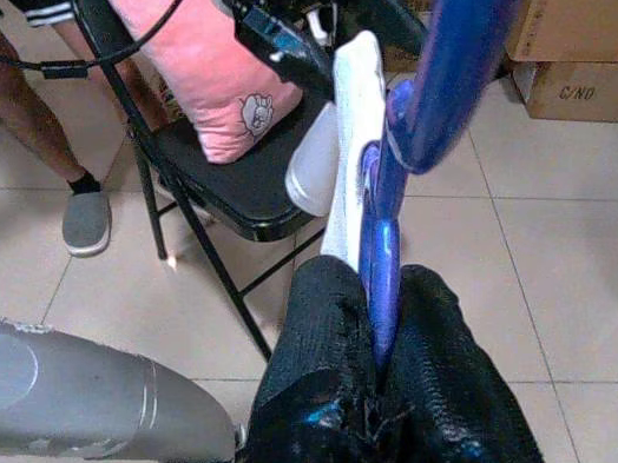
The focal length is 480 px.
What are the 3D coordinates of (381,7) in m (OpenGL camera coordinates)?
(0.038, 0.117, -0.246)

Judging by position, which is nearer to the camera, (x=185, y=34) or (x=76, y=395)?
(x=76, y=395)

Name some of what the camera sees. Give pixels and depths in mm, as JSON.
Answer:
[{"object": "pink cushion", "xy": [188, 51], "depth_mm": 746}, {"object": "black folding chair", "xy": [224, 193], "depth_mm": 826}]

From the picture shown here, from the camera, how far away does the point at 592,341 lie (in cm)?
98.2

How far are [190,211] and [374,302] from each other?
83.3cm

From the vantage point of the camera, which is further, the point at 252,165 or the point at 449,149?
the point at 252,165

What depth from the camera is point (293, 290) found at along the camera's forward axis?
86mm

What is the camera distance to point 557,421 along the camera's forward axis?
889 millimetres

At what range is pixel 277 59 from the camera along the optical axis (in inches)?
8.88

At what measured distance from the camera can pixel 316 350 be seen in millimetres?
66

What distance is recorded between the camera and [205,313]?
3.539ft

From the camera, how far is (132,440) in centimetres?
41.0

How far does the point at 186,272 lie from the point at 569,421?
0.885 m

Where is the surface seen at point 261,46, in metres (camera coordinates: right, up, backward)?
(-0.023, 0.089, -0.227)

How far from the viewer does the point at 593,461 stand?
2.769ft

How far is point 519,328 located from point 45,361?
0.936 metres

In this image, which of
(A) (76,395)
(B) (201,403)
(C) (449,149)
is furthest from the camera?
(B) (201,403)

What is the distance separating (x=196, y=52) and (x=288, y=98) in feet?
0.661
